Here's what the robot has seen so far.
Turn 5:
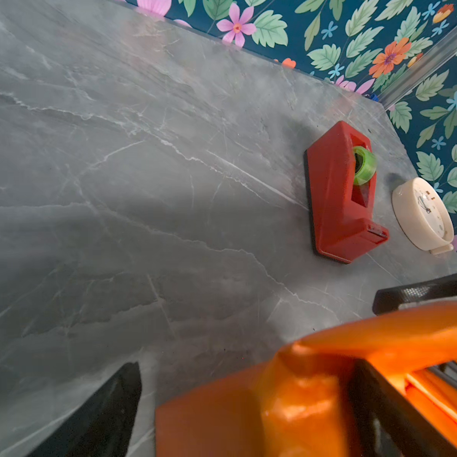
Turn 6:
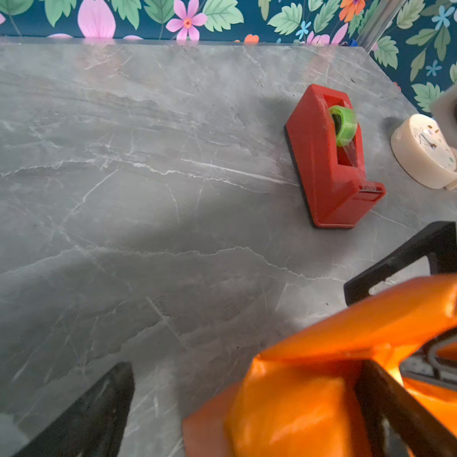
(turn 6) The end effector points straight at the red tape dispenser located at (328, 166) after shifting 9.0 centimeters right and 2.2 centimeters up.
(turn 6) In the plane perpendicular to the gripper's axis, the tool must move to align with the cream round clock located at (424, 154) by 28.1 centimeters right and 0.9 centimeters up.
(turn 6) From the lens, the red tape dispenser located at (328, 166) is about 27.7 centimeters away.
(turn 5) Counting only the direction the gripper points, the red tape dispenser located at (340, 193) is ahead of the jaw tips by 21.7 centimeters.
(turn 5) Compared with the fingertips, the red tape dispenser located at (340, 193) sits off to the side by 10.9 centimeters right.
